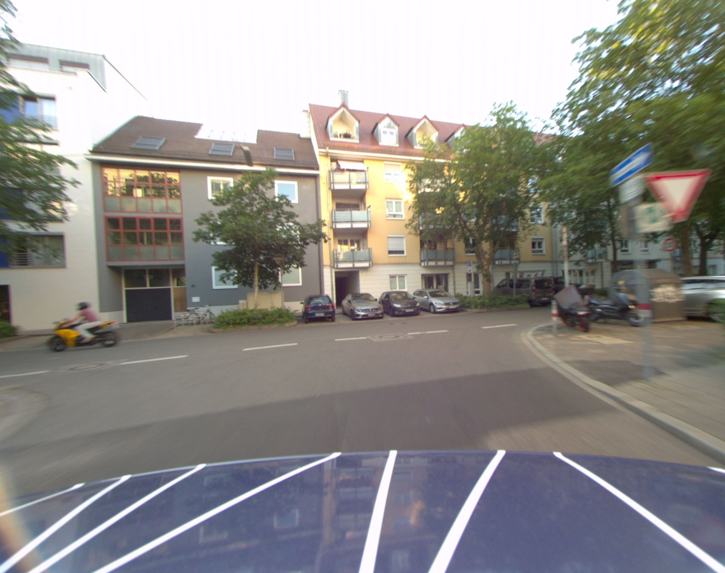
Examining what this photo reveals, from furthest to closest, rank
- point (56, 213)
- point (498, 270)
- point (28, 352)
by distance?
point (498, 270)
point (56, 213)
point (28, 352)

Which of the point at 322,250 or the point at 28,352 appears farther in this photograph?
the point at 322,250

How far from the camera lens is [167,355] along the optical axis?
10322mm

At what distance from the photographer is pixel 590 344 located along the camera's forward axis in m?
7.38

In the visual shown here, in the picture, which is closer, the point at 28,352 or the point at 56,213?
the point at 28,352

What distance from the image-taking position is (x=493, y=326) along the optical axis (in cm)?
1232

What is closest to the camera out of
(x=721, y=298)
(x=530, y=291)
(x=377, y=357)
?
(x=377, y=357)

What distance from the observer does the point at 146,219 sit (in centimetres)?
2116

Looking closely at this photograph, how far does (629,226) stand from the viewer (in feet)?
14.2

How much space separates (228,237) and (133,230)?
585 inches

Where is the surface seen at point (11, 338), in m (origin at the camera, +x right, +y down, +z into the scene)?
(-16.81, 2.55, 17.27)

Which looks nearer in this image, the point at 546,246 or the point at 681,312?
the point at 681,312

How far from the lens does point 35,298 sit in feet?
65.2

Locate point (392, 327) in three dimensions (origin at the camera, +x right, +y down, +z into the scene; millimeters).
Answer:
(1381, 1756, 13556)

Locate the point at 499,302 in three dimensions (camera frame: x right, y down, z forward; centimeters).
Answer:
(885, 102, 1957)

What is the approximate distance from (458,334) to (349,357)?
434cm

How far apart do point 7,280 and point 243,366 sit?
798 inches

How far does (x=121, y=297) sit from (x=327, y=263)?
43.2 ft

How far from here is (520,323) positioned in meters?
12.6

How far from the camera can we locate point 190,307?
2149cm

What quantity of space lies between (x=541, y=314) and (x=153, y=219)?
2366 centimetres

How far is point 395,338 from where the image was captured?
1024cm

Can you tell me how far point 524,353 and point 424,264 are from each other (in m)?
17.5
